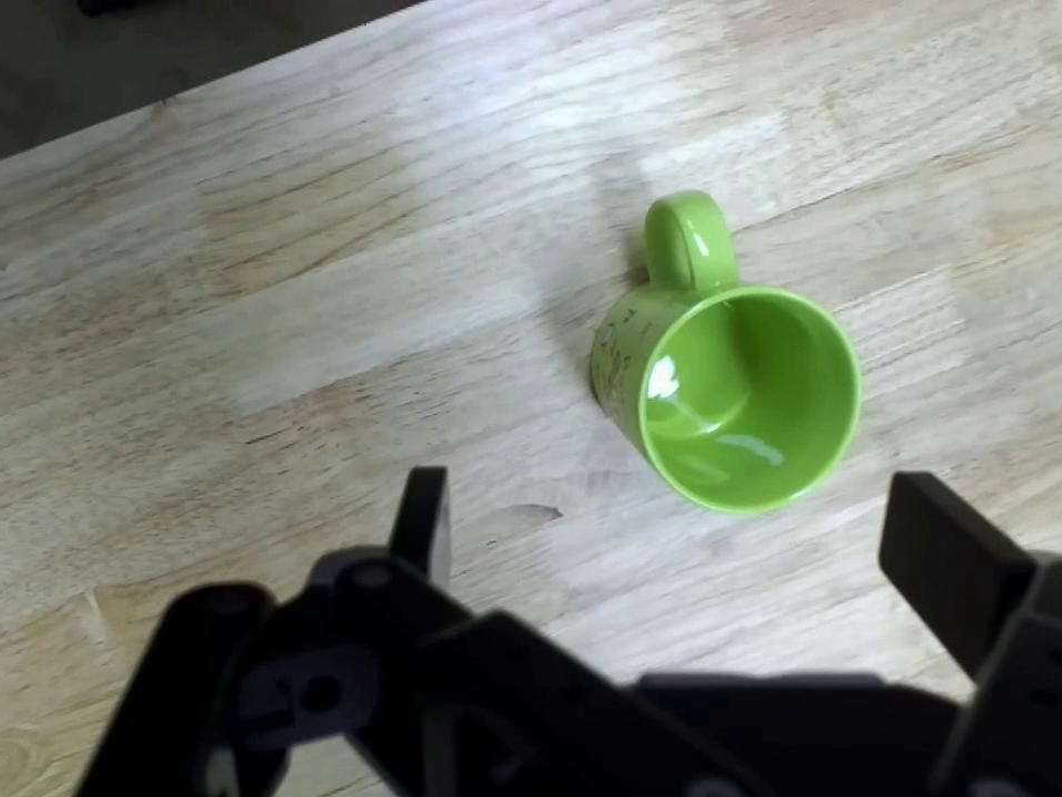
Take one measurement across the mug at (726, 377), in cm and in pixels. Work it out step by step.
Real span ≈ 11.2 cm
Opposite edges: (635, 287), (826, 475)
Span in the image = √((826 − 635)² + (475 − 287)²) = 268 px
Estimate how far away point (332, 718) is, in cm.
11.5
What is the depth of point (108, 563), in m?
0.39
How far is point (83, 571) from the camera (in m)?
0.39
